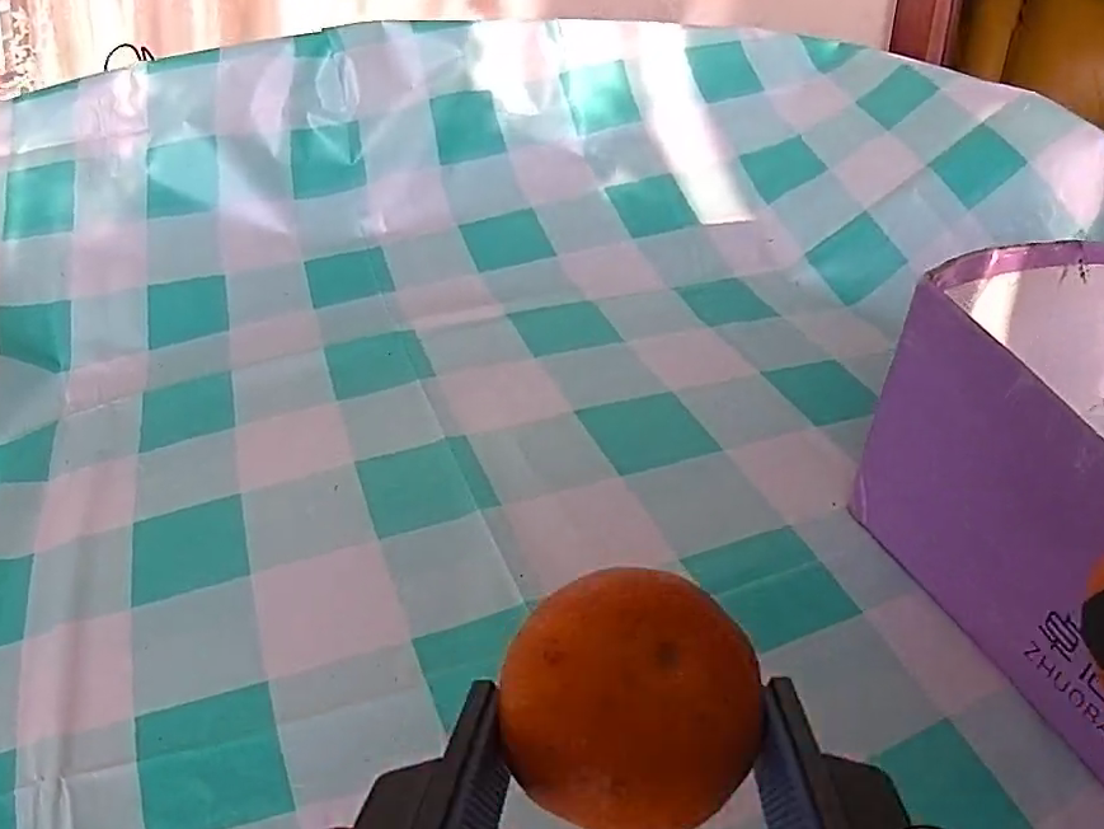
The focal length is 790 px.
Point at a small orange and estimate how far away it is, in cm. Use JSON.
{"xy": [628, 687], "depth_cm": 10.2}
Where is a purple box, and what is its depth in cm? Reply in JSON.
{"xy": [1009, 486], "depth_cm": 25.3}
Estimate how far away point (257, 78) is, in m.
0.45
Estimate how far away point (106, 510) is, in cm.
31.6
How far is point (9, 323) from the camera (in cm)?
37.3
